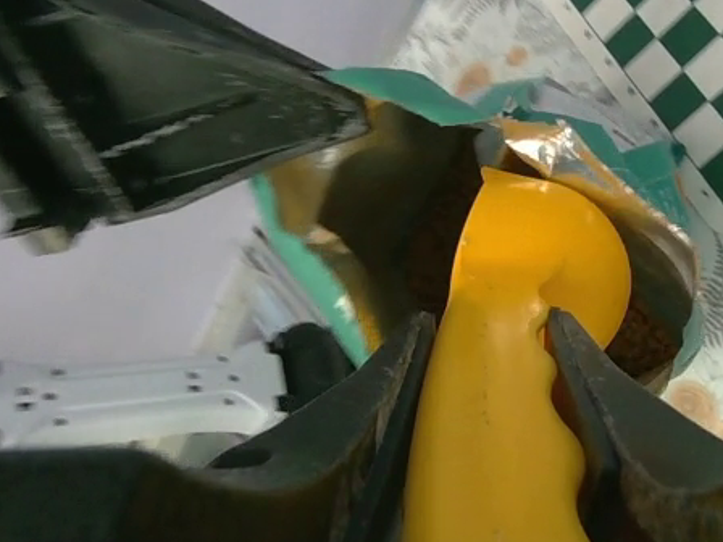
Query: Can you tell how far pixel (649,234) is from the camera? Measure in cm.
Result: roughly 17.4cm
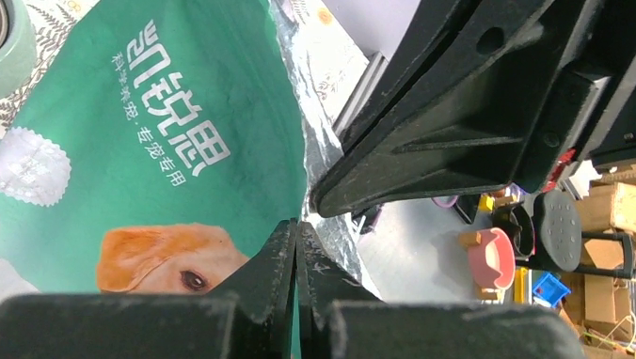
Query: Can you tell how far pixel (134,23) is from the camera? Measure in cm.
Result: roughly 16.7cm
